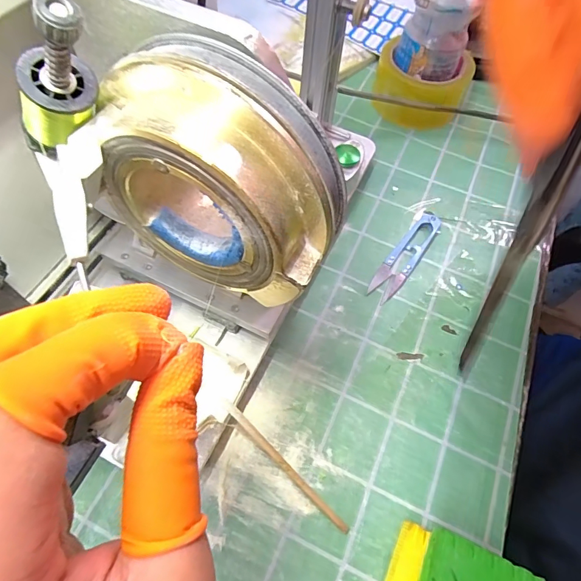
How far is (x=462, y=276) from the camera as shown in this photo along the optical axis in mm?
355

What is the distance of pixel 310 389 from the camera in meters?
0.299

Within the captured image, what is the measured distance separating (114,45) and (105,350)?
149mm

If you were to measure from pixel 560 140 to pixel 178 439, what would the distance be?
0.142 meters

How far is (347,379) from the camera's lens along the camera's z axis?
304 millimetres

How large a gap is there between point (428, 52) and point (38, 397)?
0.440m

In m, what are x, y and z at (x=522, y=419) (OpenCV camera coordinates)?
(0.168, 0.093, 0.296)

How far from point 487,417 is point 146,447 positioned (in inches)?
10.47

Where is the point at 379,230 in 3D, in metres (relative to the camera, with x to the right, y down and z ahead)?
(0.082, -0.056, 0.375)

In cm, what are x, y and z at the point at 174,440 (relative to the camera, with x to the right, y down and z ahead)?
(-3.3, 4.2, 11.4)

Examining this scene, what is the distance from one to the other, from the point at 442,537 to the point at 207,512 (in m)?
0.141

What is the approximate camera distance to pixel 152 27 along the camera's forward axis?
0.531 feet

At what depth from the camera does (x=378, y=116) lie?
0.449m

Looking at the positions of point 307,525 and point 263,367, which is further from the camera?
point 263,367

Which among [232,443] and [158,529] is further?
[232,443]

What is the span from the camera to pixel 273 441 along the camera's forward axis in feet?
0.921

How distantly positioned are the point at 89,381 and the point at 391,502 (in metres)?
0.235

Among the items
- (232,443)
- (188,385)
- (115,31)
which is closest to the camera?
(188,385)

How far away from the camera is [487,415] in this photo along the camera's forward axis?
0.298 metres

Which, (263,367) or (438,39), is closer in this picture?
(263,367)

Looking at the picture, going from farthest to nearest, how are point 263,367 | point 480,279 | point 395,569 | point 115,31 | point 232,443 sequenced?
point 480,279 > point 263,367 > point 232,443 > point 395,569 > point 115,31

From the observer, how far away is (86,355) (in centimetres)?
9.8

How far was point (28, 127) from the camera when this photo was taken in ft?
0.561
